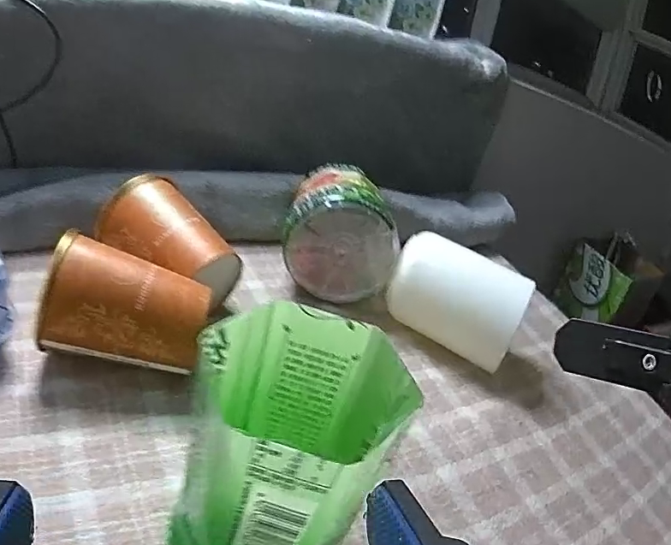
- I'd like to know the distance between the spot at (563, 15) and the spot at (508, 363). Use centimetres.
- 165.8 cm.
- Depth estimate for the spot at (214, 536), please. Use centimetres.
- 14.0 cm.
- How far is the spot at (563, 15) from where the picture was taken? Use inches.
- 61.4 in.
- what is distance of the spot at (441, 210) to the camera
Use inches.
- 20.5 in.
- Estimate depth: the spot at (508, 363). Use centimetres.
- 39.7 cm.
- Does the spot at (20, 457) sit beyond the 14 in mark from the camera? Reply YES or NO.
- NO.
